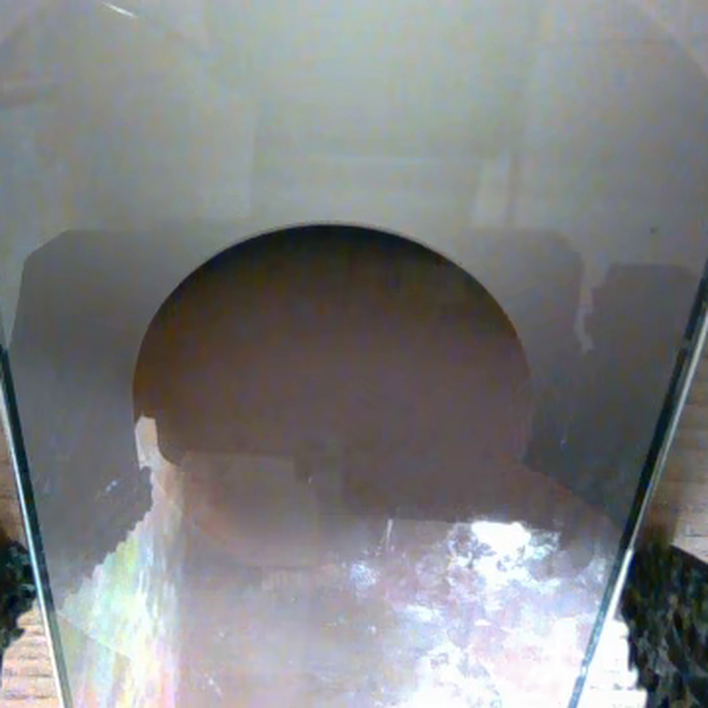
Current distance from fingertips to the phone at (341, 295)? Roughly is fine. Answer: 5 cm
